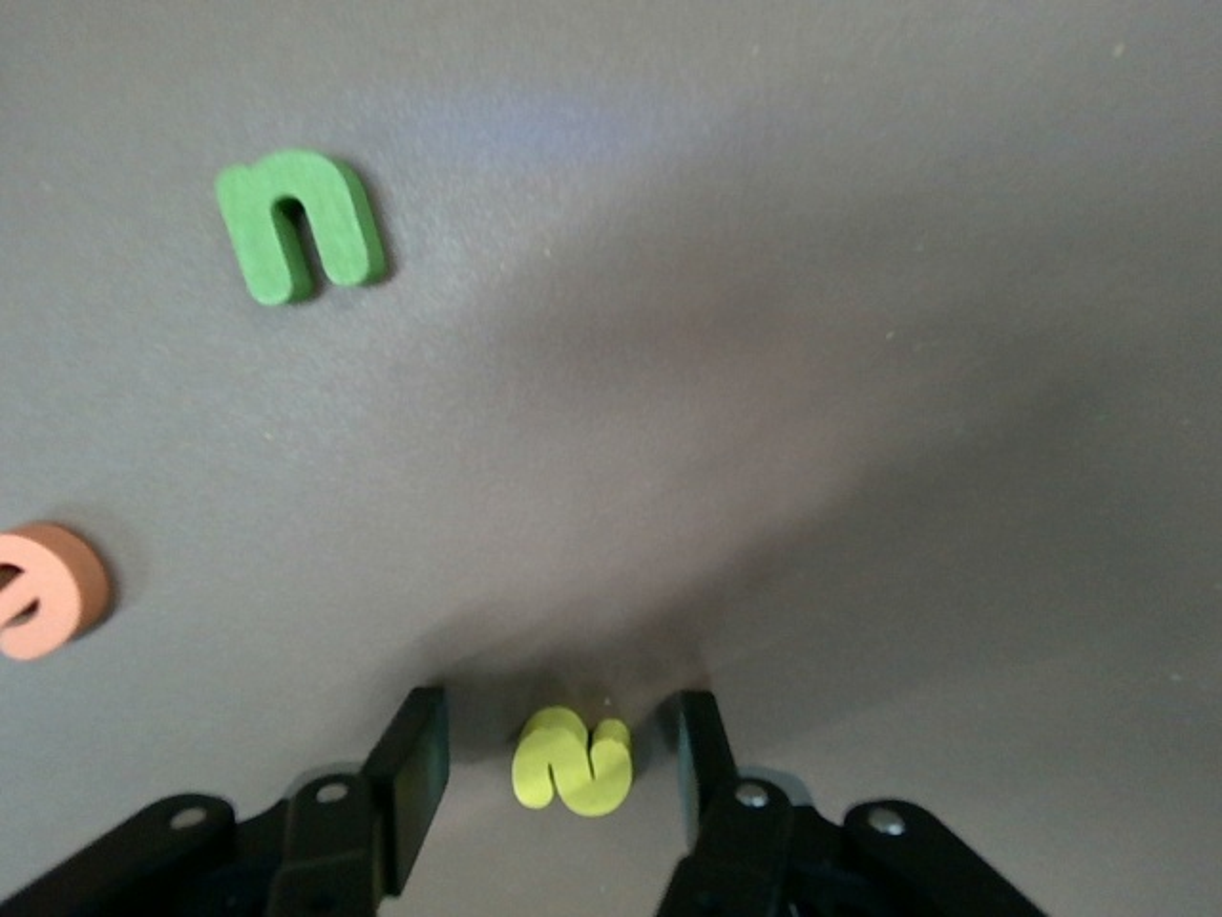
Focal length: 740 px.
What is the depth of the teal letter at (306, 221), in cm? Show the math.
Physical size ≈ 2.5 cm
Edge pixels: (233, 244), (366, 204)
Apparent size = √((366 − 233)² + (244 − 204)²) = 139 px
Distance = focal length × physical size ÷ apparent size = 740 × 2.5 ÷ 139 = 13.3 cm
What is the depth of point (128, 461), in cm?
15.0
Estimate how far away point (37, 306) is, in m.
0.143
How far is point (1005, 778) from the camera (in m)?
0.157
